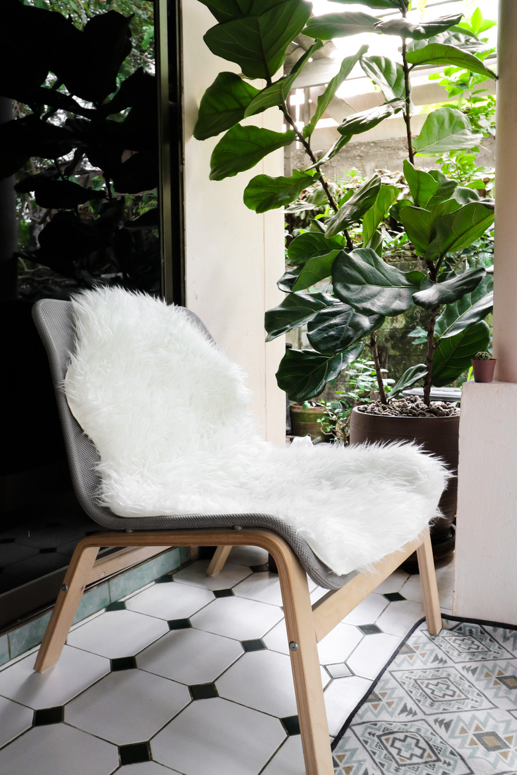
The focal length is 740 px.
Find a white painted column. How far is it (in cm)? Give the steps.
Pixel: (229, 238)
Edges: (189, 0), (266, 437)
Span in pixels = √((266 - 189)² + (437 - 0)²) = 444 px
Physical span ≈ 126.1 cm
Distance = focal length × physical span / span in pixels = 740 × 126.1 / 444 = 210.2 cm
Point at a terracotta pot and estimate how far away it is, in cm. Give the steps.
Pixel: (431, 442)
Edges: (395, 418), (453, 548)
Span in pixels = √((453 - 395)² + (548 - 418)²) = 142 px
Physical span ≈ 36.1 cm
Distance = focal length × physical span / span in pixels = 740 × 36.1 / 142 = 188.1 cm
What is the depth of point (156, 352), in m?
1.58
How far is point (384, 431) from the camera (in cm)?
189.1
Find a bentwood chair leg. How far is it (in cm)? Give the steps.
Pixel: (65, 606)
Edges: (42, 671), (88, 547)
Span in pixels = √((88 - 42)² + (671 - 547)²) = 132 px
Physical span ≈ 25.4 cm
Distance = focal length × physical span / span in pixels = 740 × 25.4 / 132 = 142.4 cm
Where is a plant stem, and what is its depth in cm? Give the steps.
Pixel: (319, 171)
Edges: (284, 108), (352, 249)
Span in pixels = √((352 - 284)² + (249 - 108)²) = 157 px
Physical span ≈ 41.0 cm
Distance = focal length × physical span / span in pixels = 740 × 41.0 / 157 = 193.2 cm
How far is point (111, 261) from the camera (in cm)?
173.8
